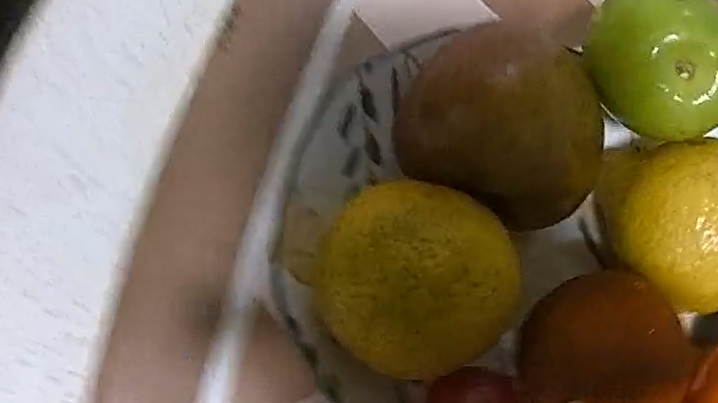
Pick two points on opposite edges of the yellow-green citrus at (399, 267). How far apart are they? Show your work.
Real span ≈ 5.8 cm
Opposite edges: (334, 217), (497, 344)
Span in the image = √((497 − 334)² + (344 − 217)²) = 207 px
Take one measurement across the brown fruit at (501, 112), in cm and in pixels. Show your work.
Real span ≈ 6.3 cm
Opposite edges: (419, 69), (600, 164)
Span in the image = √((600 − 419)² + (164 − 69)²) = 204 px
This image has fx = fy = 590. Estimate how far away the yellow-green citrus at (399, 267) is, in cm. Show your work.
Distance from the camera = focal length × real span ÷ span in the image = 590 × 5.8 ÷ 207 = 16.5 cm
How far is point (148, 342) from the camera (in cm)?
18.5
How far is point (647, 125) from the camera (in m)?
0.183
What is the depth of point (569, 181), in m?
0.175
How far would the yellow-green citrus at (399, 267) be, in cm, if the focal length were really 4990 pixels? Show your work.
Distance from the camera = focal length × real span ÷ span in the image = 4990 × 5.8 ÷ 207 = 139.8 cm
